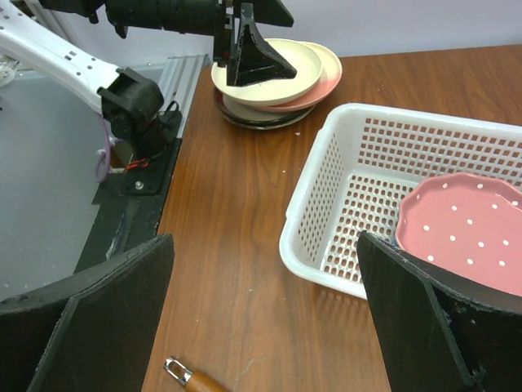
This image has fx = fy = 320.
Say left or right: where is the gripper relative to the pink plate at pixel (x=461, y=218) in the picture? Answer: left
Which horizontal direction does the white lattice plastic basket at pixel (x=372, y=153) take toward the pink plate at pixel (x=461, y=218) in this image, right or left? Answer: right
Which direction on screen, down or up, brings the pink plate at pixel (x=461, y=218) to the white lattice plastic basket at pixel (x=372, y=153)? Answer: up
